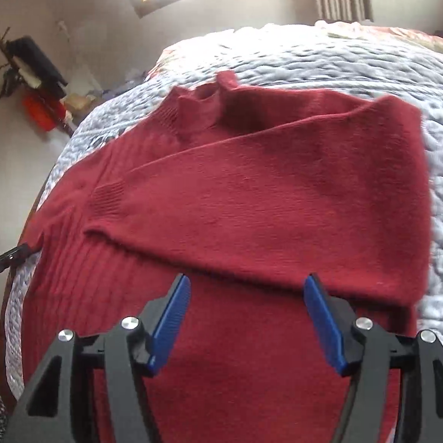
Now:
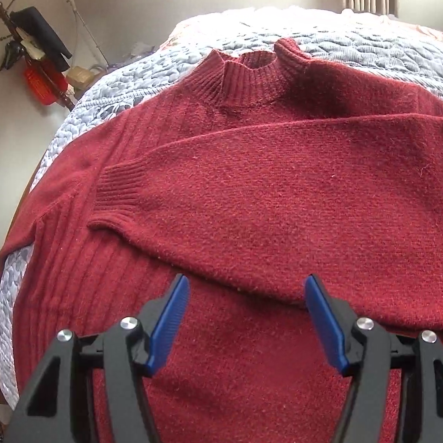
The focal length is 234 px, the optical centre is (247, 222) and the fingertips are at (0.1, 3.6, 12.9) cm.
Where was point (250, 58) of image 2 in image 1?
[200, 91]
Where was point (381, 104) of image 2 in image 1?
[291, 114]
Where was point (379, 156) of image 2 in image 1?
[284, 157]
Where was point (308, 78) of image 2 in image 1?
[235, 103]
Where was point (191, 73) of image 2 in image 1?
[157, 107]
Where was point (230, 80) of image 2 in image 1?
[183, 112]
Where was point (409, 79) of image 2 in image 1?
[328, 85]
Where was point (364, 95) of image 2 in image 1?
[276, 110]
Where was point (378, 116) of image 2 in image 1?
[285, 125]
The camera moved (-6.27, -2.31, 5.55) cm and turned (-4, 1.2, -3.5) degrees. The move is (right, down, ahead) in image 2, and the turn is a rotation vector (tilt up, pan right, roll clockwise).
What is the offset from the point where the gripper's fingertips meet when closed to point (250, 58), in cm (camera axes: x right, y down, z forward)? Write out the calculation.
Same point in image 1: (200, 91)
Lens distortion: too large to triangulate
Depth ≈ 21.6 cm
Right of the camera ≈ 0.3 cm
Down from the camera ≈ -18.4 cm
Offset = (right, down, depth) − fingertips = (0.3, -18.4, 21.6) − (0.1, 3.6, 12.9) = (0.2, -22.0, 8.7) cm
Between the fingers? no
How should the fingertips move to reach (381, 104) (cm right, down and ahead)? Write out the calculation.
Same point in image 1: (291, 114)
Lens distortion: too large to triangulate
Depth ≈ 14.8 cm
Right of the camera ≈ 10.8 cm
Down from the camera ≈ -9.5 cm
Offset = (right, down, depth) − fingertips = (10.8, -9.5, 14.8) − (0.1, 3.6, 12.9) = (10.7, -13.1, 1.9) cm
Between the fingers? no
